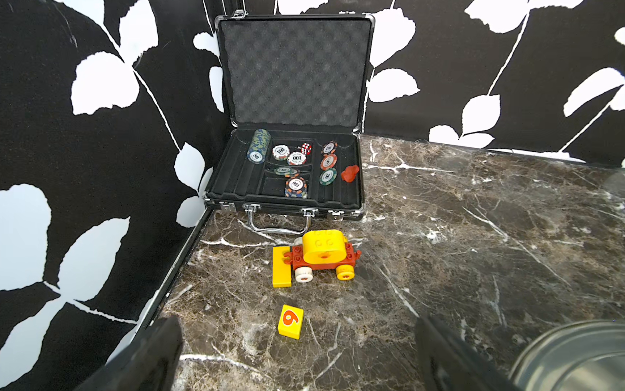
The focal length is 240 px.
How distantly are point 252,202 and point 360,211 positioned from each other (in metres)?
0.19

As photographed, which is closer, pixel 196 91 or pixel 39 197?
pixel 39 197

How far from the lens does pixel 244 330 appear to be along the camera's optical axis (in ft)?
1.10

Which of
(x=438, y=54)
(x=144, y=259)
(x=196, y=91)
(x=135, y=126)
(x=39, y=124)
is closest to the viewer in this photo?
(x=39, y=124)

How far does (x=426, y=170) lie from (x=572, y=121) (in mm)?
308

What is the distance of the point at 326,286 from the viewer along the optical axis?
0.38 m

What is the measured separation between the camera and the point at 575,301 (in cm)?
37.9

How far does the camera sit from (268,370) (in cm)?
31.0

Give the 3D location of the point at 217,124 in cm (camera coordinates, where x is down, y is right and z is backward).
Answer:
(-14.4, -20.6, -51.1)

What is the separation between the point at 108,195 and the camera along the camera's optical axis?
291 millimetres

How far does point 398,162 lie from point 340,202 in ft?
0.67

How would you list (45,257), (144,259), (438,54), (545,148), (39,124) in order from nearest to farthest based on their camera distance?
(39,124) → (45,257) → (144,259) → (438,54) → (545,148)

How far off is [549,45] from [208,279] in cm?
69.2

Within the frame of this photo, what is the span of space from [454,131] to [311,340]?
0.54m

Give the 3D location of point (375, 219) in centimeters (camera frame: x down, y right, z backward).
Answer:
(4.1, 11.3, -45.5)

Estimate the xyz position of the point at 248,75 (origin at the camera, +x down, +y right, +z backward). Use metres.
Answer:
(-0.238, -0.137, -0.502)

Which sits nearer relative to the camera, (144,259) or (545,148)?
(144,259)

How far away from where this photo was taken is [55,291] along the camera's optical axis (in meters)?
0.25

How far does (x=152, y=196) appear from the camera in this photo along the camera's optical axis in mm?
363

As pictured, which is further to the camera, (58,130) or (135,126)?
(135,126)

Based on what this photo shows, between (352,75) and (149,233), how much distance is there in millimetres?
457

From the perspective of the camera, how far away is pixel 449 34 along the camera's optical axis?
46.3 centimetres

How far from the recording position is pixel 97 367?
31.4cm
